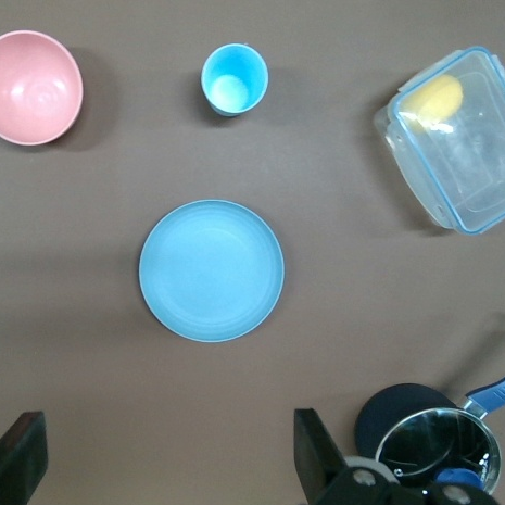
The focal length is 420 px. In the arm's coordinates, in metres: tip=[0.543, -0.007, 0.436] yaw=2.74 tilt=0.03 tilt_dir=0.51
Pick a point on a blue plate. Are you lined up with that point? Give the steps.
Blue plate: pixel (212, 272)
Going straight down, the gripper lands at: (194, 261)
Error right in the image ≈ 0.024 m
Error up in the image ≈ -0.017 m
Image right, in the arm's axes = (cos(yaw), sin(yaw)) = (cos(2.74), sin(2.74)) = (-0.920, 0.391)
Image up, in the arm's axes = (-sin(yaw), cos(yaw)) = (-0.391, -0.920)
Move = error right * image right + error up * image up = 0.024 * (-0.920, 0.391) + (-0.017) * (-0.391, -0.920) = (-0.015, 0.025) m
Target = tip + move = (0.543, -0.007) + (-0.015, 0.025) = (0.528, 0.018) m
Length of the move = sqrt((-0.015)^2 + 0.025^2) = 0.029 m
Lined up (within 0.02 m)? 0.029 >= 0.02, so no
